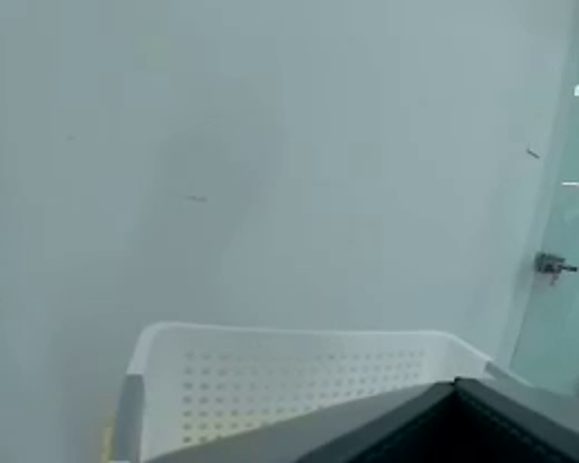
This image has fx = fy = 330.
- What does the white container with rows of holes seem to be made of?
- White plastic
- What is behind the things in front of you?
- There is a plain, pale wall with a few small dark marks on it.
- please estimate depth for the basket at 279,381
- about 368 mm
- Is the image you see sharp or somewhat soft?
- Somewhat soft and hazy
